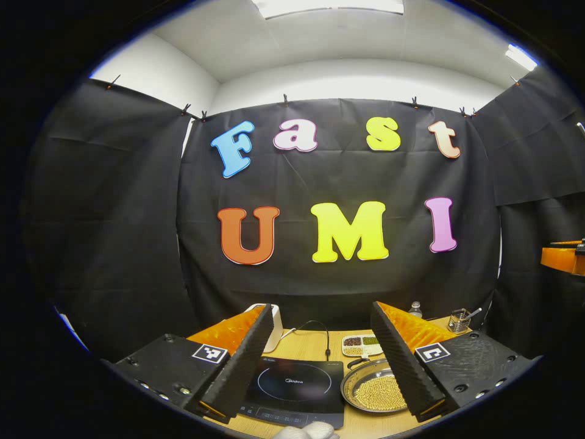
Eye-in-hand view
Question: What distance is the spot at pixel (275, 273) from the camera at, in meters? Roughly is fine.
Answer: 0.87 m

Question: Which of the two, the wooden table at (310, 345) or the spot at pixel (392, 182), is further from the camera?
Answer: The spot at pixel (392, 182)

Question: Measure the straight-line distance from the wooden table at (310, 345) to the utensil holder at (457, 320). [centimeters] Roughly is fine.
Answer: 65 cm

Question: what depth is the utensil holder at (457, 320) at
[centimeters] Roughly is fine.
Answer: 50 cm

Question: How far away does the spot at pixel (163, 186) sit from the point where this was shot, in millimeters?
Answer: 849 mm

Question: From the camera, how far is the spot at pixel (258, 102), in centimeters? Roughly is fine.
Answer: 108 cm

